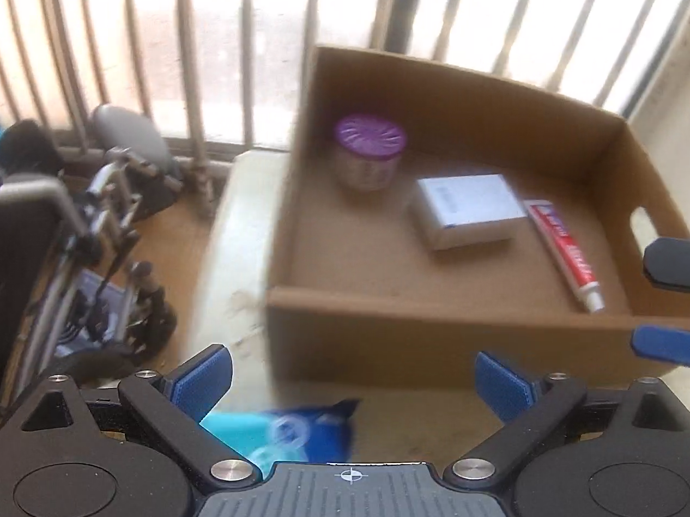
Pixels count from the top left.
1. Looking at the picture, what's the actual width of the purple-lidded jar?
Probably around 6.0 centimetres.
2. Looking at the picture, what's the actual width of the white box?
Probably around 6.0 centimetres.
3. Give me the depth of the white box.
33.0 centimetres, roughly.
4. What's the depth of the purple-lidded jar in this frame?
It's 34.7 centimetres away.
